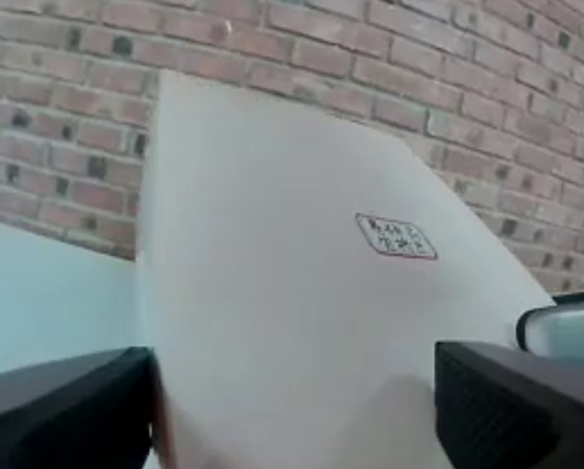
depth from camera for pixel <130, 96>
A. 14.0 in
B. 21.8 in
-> B
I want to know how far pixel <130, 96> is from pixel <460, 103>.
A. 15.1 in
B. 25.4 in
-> B
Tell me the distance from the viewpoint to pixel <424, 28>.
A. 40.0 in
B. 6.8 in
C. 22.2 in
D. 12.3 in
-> C
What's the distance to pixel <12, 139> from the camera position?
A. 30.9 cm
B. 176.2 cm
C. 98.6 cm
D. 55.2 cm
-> D
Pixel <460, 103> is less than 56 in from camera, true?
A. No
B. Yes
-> B
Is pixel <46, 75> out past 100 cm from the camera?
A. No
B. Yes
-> A
